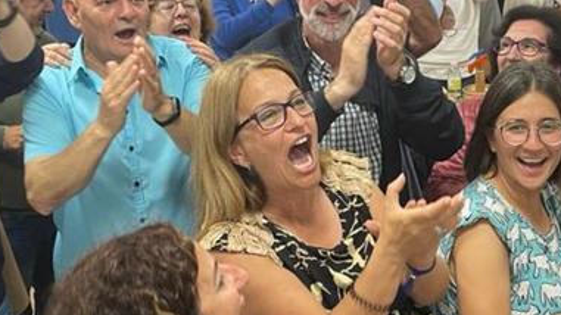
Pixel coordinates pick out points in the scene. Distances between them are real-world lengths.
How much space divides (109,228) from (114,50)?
1.53ft

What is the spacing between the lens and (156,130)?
2340 millimetres

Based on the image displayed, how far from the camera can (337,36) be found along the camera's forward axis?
8.35 feet

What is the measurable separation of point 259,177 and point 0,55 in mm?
761

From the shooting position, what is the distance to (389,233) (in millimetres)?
1617

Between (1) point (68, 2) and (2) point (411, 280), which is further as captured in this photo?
(1) point (68, 2)

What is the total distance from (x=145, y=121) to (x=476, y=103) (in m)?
1.22

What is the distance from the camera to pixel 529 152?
2.00 m

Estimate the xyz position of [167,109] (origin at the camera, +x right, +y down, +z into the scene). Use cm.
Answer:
(-27, -12, 223)

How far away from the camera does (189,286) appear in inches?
53.7

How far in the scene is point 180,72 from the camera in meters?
2.50

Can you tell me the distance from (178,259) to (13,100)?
179 centimetres

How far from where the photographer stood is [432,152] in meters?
2.49

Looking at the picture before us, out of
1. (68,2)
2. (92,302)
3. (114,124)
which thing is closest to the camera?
(92,302)

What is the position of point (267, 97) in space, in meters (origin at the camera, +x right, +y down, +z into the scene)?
(-0.03, -0.13, 1.91)

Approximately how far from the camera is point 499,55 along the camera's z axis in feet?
9.07

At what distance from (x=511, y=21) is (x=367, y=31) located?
2.38 ft

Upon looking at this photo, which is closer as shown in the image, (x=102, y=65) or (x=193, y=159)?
(x=193, y=159)

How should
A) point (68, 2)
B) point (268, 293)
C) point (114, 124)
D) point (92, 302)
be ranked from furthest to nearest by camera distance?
1. point (68, 2)
2. point (114, 124)
3. point (268, 293)
4. point (92, 302)

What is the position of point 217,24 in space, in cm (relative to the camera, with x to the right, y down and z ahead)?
(-24, -52, 350)

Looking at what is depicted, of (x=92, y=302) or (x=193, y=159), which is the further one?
(x=193, y=159)

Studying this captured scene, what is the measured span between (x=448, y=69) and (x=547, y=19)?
4.80ft

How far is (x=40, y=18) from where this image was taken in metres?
3.35
